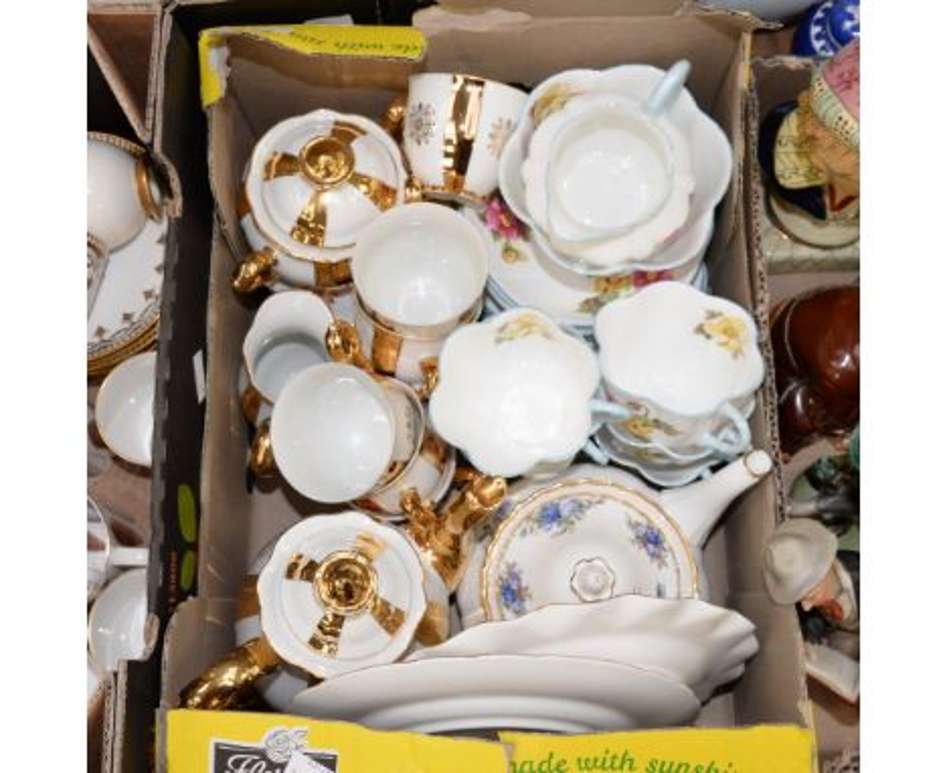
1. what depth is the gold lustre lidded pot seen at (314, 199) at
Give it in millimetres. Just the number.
1012
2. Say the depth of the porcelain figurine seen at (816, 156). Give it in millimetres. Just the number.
983
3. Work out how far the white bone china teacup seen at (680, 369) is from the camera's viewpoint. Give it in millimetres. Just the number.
959
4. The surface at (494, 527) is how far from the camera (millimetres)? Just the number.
984
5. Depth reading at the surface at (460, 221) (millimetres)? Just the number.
992
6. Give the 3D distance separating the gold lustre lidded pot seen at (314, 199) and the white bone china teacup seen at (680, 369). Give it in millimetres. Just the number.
244
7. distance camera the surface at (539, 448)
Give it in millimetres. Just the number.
961
